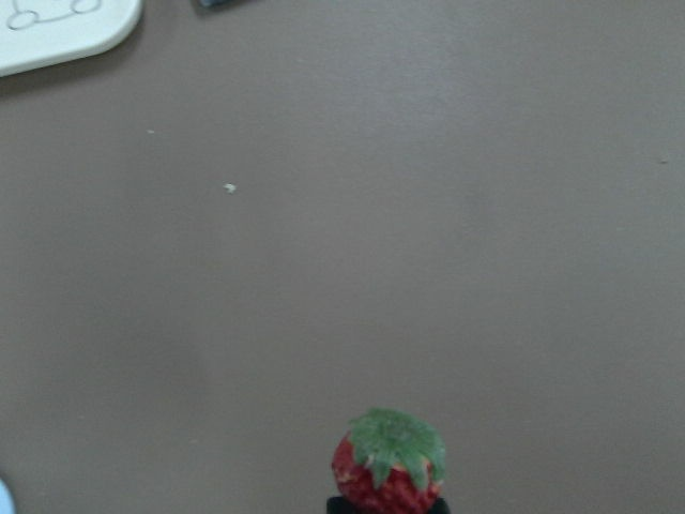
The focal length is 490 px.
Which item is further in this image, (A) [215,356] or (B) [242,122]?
(B) [242,122]

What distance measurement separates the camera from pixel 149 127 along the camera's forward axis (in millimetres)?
282

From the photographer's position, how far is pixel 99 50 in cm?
28.8

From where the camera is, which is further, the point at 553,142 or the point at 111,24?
the point at 111,24

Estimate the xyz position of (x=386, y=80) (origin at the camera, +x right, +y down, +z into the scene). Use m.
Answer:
(0.024, -0.097, 0.276)

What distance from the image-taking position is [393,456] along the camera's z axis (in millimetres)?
130

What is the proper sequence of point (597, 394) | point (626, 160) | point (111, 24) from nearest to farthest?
point (597, 394) < point (626, 160) < point (111, 24)

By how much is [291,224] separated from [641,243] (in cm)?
17.6

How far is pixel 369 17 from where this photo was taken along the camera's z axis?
0.286 meters

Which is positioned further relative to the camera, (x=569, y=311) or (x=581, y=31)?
(x=581, y=31)

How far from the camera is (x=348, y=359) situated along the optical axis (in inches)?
9.64

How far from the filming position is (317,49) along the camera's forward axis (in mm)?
284

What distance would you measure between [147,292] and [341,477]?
16.9 cm

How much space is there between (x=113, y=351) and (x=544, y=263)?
0.734ft

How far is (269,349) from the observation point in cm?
24.9

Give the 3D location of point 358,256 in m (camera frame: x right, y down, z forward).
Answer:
(0.007, 0.001, 0.256)

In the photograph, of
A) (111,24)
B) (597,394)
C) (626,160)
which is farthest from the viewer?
(111,24)

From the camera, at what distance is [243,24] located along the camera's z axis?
292 mm

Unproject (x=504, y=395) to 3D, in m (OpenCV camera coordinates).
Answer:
(0.076, 0.067, 0.235)

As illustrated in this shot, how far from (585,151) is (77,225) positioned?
0.905 ft

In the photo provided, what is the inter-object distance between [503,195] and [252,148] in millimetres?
138

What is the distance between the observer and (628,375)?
0.762 feet
